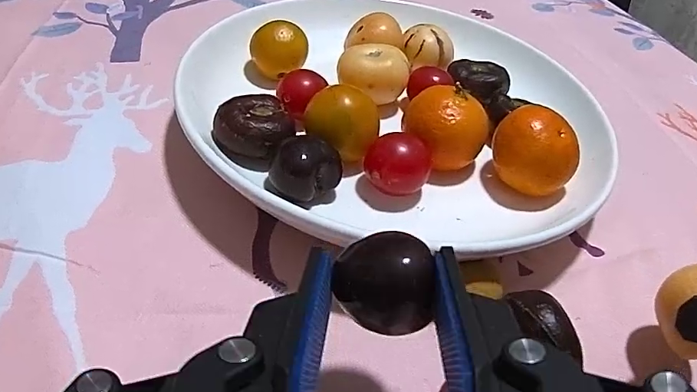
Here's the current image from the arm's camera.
**Question:** If the red tomato at x=396, y=165 and the dark plum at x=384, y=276 swapped places, would the red tomato at x=396, y=165 end up closer to the camera than it is now?
**Answer:** yes

**Question:** If this photo were rotated 180 degrees, would the white plate at x=465, y=210 end up left of centre?
**Answer:** yes

